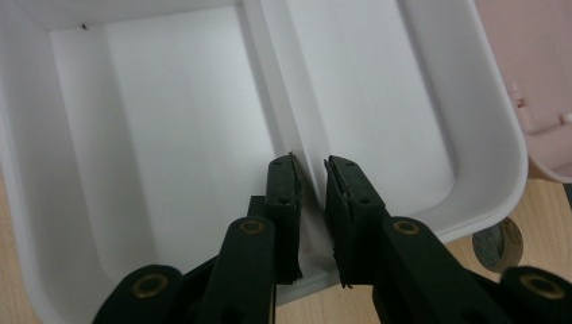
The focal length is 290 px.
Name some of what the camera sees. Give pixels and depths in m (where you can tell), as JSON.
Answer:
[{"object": "divider", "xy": [283, 101]}, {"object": "tape roll", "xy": [497, 243], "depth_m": 0.246}]

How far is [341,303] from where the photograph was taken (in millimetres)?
212

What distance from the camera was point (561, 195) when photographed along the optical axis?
0.264 metres

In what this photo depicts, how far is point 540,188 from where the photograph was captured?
0.260 metres

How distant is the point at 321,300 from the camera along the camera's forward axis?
210 mm

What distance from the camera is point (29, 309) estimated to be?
0.176 m

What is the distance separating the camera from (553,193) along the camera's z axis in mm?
262

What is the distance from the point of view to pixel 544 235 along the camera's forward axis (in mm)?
253
